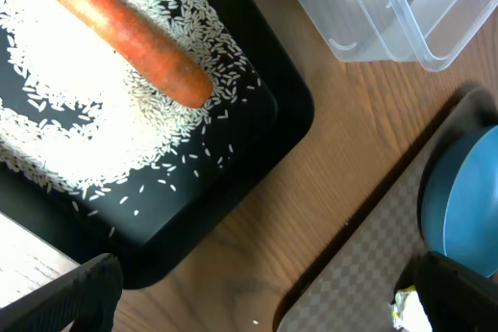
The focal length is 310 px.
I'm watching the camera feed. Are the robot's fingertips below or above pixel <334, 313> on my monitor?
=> above
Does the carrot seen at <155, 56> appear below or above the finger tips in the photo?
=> above
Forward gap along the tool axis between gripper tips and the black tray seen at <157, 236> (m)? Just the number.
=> 0.114
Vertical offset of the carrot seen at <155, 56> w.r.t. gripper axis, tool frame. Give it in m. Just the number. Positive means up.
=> +0.045
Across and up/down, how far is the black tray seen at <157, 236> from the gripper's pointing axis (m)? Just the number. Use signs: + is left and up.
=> (+0.084, -0.082)
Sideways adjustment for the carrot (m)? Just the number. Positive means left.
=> +0.069
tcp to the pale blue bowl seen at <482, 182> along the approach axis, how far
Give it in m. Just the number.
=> 0.298
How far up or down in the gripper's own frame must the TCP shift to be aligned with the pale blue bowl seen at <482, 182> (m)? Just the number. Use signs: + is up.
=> -0.143
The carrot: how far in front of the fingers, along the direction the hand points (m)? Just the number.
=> 0.126
